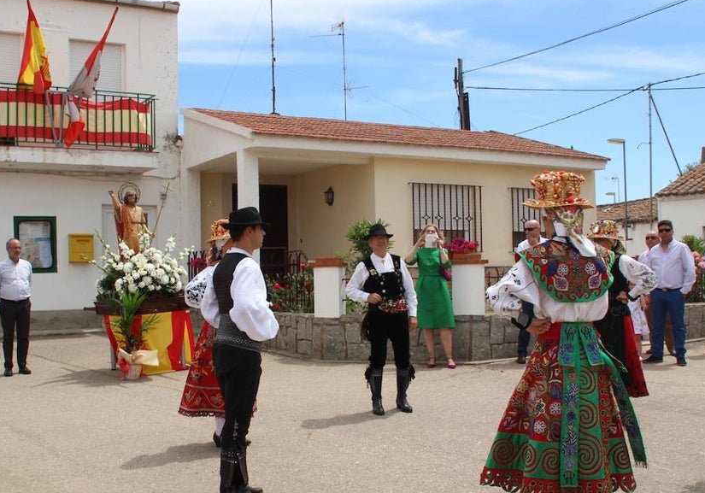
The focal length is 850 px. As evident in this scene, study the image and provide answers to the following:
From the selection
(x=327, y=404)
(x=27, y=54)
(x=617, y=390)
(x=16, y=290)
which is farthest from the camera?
(x=27, y=54)

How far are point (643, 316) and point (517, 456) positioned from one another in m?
9.86

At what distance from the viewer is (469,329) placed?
38.9ft

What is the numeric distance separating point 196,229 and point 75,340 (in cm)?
375

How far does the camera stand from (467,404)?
8658 millimetres

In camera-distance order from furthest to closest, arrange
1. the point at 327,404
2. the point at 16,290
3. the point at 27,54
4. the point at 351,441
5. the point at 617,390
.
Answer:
the point at 27,54, the point at 16,290, the point at 327,404, the point at 351,441, the point at 617,390

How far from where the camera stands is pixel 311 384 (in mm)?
10145

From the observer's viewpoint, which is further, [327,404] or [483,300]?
[483,300]

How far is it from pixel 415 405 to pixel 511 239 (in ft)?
33.3

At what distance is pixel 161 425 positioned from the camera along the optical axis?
7.86m

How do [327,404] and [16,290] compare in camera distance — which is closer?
[327,404]

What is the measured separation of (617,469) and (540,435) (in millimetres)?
431

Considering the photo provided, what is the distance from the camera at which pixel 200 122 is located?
16903 millimetres

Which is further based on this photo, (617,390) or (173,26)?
(173,26)

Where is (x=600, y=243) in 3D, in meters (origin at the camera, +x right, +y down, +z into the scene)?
(1.65, -0.01, 5.77)

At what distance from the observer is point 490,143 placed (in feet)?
63.6

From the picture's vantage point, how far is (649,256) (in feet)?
38.2

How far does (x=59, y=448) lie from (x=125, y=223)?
680 cm

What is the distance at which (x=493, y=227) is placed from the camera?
58.8 feet

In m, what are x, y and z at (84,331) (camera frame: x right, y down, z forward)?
(-5.35, 1.69, 16.72)

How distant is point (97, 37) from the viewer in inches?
697

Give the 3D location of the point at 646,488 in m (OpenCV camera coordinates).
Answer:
(1.95, 1.61, 5.69)

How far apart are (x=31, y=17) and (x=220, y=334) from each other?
13.1 metres
